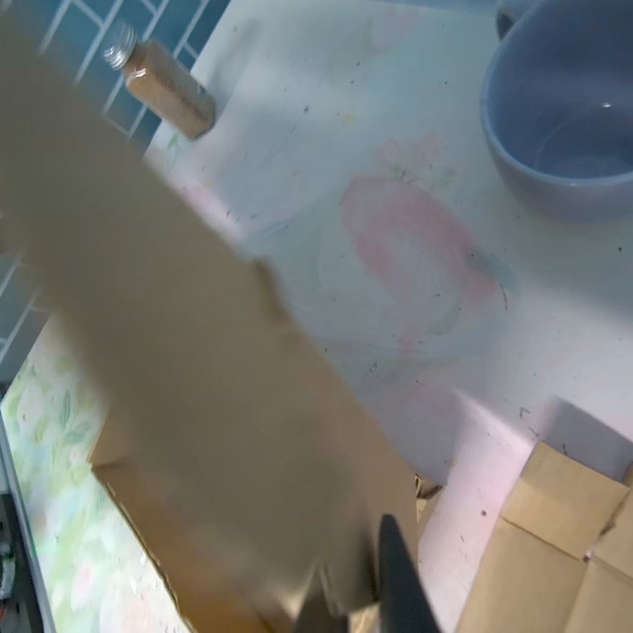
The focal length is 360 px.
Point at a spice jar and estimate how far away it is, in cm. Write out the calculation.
Location: (161, 84)
Edges: (140, 100), (177, 60)
Size in the image = √((177 - 140)² + (100 - 60)²) = 54 px
Physical size ≈ 6.1 cm
Distance = focal length · physical size / size in the image = 360 · 6.1 / 54 = 40.7 cm
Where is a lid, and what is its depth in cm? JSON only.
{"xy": [119, 38], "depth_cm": 37.1}
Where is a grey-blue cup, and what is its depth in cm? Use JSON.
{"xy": [619, 84], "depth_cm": 21.8}
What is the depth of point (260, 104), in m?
0.427
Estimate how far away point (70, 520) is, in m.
0.415
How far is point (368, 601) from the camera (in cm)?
7.8
